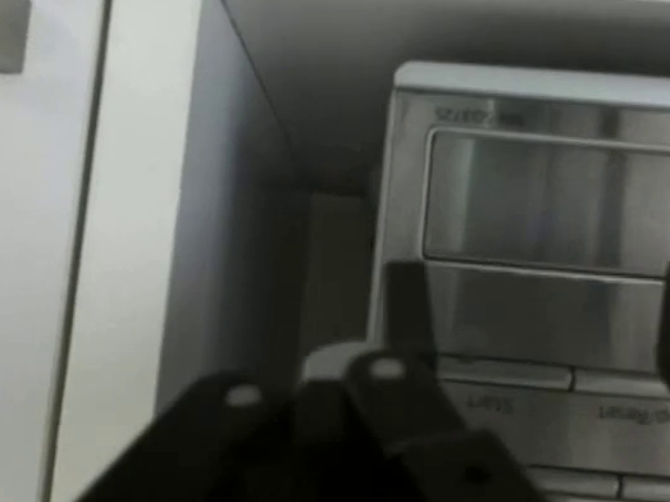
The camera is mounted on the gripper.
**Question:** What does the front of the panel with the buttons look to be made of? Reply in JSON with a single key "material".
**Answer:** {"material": "brushed metal, possibly stainless steel"}

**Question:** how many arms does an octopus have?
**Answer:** Eight arms

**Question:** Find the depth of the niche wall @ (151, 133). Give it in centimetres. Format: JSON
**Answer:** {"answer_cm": 19.7}

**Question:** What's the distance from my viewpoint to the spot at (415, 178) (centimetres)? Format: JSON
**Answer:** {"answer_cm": 20.6}

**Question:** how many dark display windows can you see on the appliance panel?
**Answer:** Just one

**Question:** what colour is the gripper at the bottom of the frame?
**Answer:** The gripper is mostly black.

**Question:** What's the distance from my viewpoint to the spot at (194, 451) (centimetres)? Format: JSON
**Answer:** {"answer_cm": 10.7}

